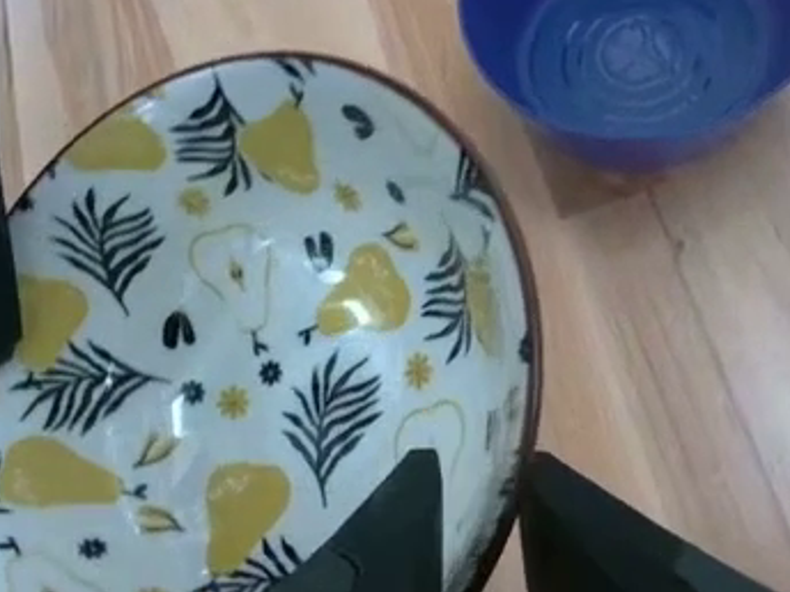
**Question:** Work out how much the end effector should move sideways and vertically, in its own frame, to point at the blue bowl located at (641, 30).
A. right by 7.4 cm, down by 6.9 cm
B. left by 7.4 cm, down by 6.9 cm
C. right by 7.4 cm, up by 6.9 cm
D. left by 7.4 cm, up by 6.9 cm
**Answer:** C.

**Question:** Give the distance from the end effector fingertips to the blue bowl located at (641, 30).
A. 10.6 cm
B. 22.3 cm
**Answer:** B.

